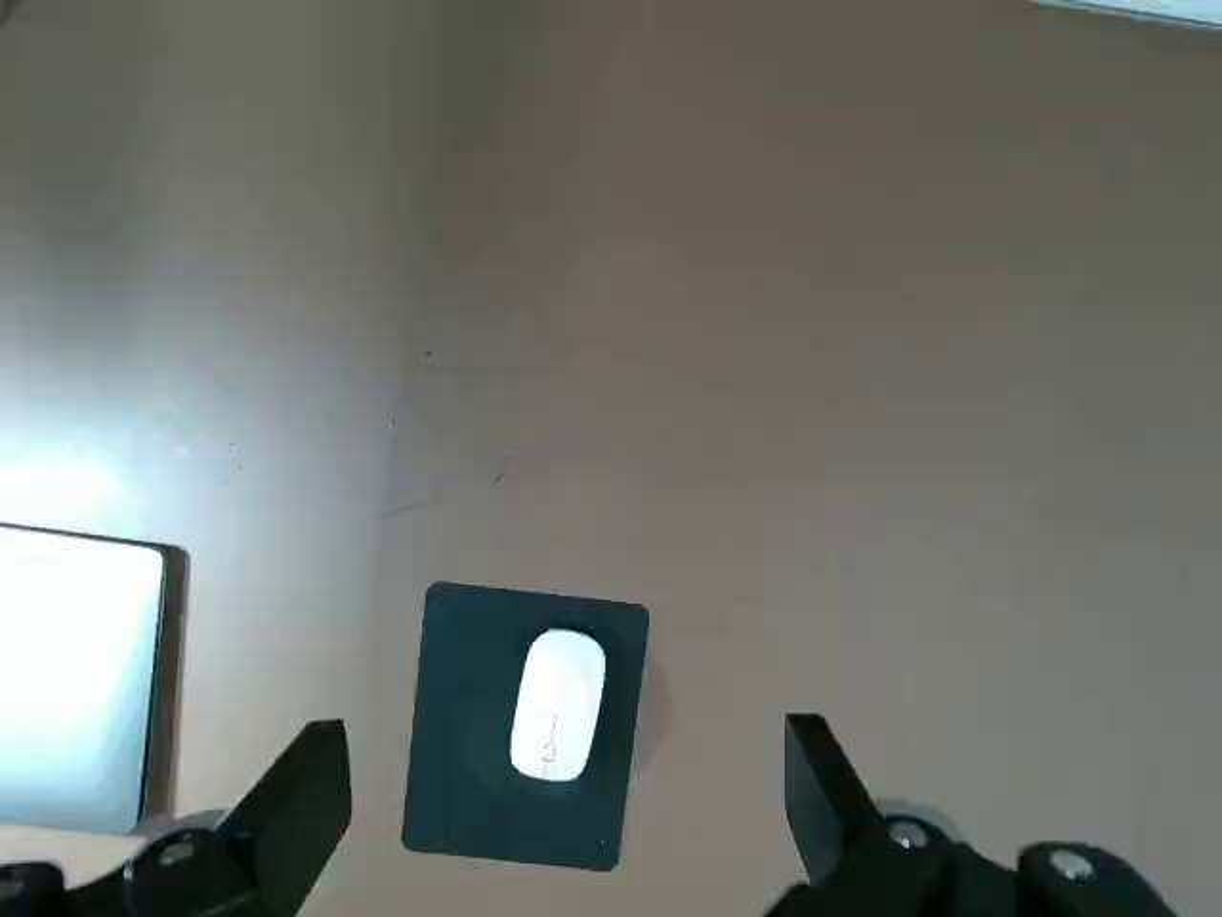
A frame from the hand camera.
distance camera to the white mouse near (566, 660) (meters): 0.52
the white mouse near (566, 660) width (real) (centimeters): 6
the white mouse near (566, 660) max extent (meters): 0.11
